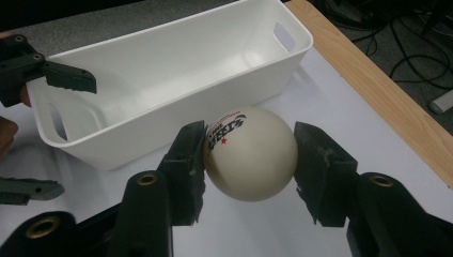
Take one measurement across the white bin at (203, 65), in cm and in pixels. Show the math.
Real size ≈ 26.8 cm
Edges: (37, 125), (311, 45)
Apparent size = √((311 - 37)² + (125 - 45)²) = 285 px
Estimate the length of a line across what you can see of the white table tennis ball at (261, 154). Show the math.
Real size ≈ 3.7 cm
Edges: (204, 154), (297, 154)
Apparent size = 297 - 204 = 93 px
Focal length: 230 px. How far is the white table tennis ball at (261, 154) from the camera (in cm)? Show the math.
Distance from the camera = focal length · real size / apparent size = 230 · 3.7 / 93 = 9.2 cm
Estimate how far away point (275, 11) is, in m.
0.288
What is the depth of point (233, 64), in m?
0.350
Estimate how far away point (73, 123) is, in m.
0.243
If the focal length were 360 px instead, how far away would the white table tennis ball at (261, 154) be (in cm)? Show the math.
Distance from the camera = focal length · real size / apparent size = 360 · 3.7 / 93 = 14.3 cm
